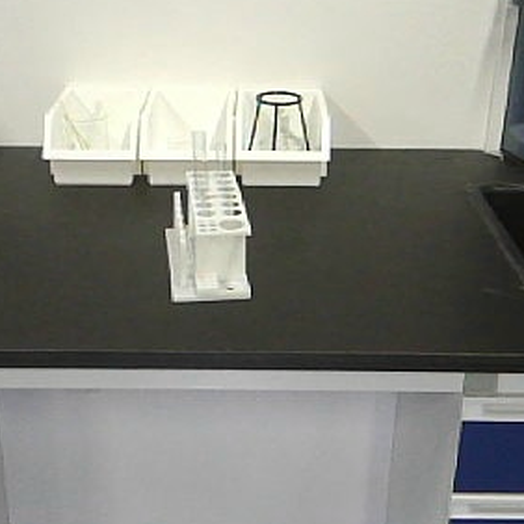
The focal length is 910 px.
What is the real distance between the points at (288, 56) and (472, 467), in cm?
82.9
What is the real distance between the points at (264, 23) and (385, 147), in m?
0.32
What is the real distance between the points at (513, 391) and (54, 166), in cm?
81.6
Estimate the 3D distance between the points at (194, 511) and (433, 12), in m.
0.97
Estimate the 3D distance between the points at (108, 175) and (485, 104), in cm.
69.8
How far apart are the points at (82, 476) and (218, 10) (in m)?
0.85
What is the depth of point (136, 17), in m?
1.62
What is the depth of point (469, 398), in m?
1.09
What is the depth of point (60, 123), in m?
1.57
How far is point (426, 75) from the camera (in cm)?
165.1
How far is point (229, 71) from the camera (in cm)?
164.2
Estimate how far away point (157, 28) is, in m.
1.62
